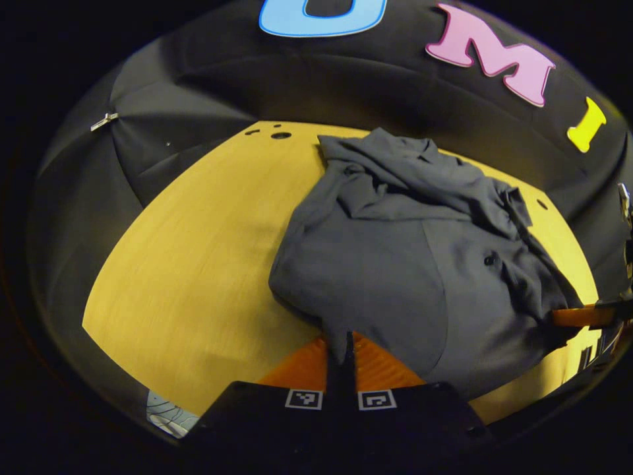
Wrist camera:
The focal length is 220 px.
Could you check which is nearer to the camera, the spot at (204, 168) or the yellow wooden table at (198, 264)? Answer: The yellow wooden table at (198, 264)
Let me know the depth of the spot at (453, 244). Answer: 24.8 cm
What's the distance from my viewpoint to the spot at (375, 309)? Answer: 19.4 cm
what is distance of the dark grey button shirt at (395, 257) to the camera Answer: 23.6 cm
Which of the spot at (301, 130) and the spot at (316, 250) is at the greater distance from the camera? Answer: The spot at (301, 130)
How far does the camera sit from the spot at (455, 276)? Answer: 21.5 cm
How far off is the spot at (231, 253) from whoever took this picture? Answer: 24.3 cm
